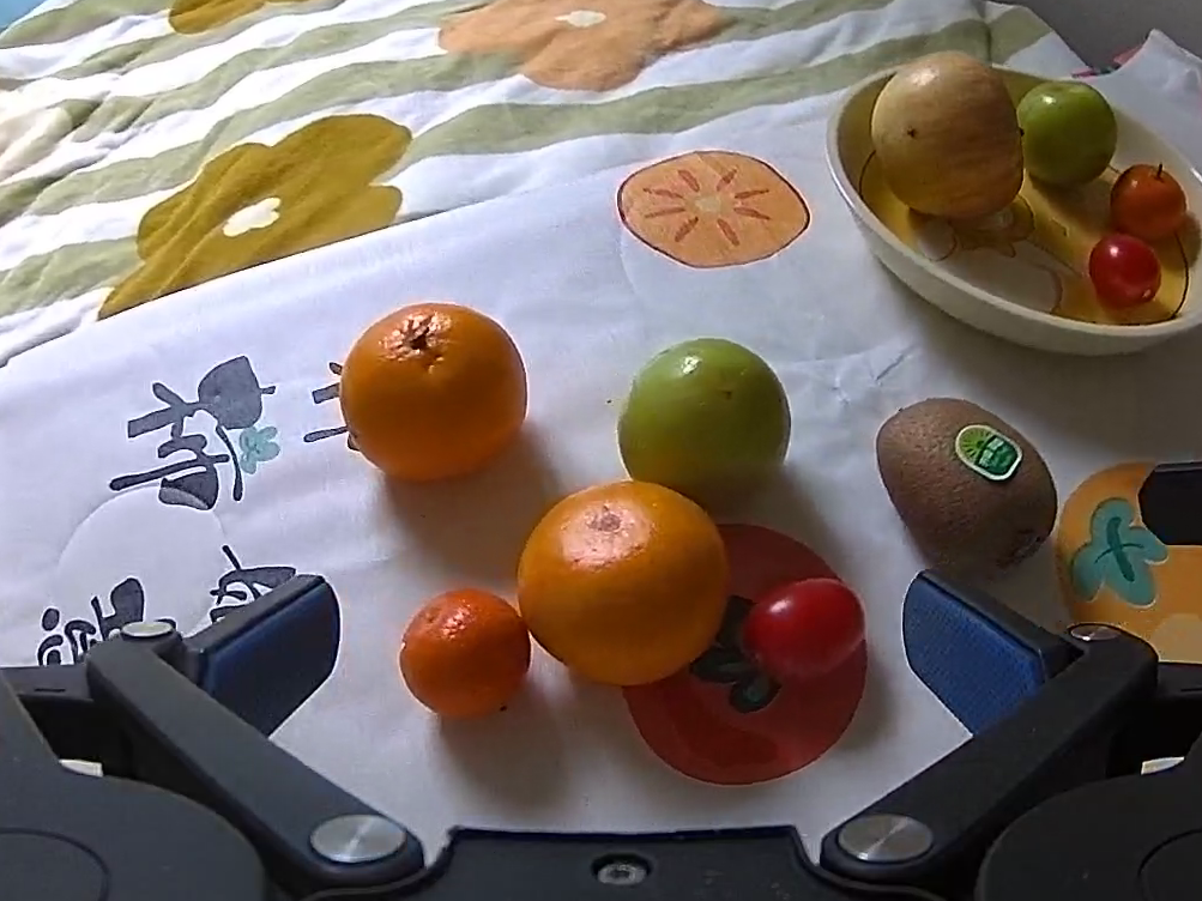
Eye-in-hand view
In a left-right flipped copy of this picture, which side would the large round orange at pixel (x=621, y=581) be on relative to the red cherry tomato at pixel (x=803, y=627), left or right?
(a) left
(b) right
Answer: b
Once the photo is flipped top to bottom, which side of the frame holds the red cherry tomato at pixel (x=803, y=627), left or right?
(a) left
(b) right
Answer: b
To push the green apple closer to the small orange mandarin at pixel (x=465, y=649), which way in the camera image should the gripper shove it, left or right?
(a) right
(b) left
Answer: b
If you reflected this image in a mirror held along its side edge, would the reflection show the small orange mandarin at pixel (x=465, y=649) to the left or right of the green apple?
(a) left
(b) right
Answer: b
